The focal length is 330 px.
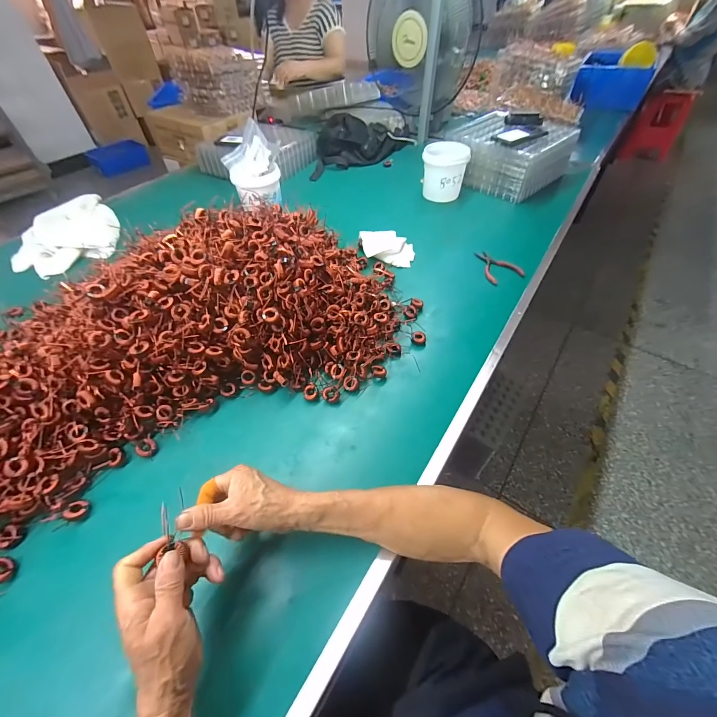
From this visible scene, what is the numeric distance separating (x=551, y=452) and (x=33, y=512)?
1362 mm

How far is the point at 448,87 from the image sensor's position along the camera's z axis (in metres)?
1.202

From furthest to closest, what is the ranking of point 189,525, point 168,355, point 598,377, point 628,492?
1. point 598,377
2. point 628,492
3. point 168,355
4. point 189,525

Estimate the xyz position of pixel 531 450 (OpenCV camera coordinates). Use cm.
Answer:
(62.1, 33.0, 117.2)

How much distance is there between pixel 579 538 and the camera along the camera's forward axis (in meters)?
0.286

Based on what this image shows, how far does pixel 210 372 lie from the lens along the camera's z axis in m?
0.514

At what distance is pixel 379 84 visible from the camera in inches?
53.95

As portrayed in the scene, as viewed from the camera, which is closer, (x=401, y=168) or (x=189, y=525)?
(x=189, y=525)

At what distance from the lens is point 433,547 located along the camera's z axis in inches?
14.34

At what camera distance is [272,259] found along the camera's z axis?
53.4 cm

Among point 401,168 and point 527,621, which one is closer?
point 527,621

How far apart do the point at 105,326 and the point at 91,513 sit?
261 millimetres

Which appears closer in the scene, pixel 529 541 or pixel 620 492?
pixel 529 541

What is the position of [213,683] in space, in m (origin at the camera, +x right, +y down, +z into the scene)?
(-0.145, 0.326, 0.327)

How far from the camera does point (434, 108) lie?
1239 millimetres

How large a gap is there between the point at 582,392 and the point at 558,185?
0.814 m

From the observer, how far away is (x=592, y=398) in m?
1.315

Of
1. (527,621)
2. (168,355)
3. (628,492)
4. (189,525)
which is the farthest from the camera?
(628,492)

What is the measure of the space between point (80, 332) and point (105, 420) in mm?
137

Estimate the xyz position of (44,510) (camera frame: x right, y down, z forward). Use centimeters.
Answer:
(-41.1, 19.9, 42.7)

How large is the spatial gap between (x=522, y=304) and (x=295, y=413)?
19.48 inches

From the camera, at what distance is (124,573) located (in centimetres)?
29.2

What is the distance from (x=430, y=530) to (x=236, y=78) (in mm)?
1792
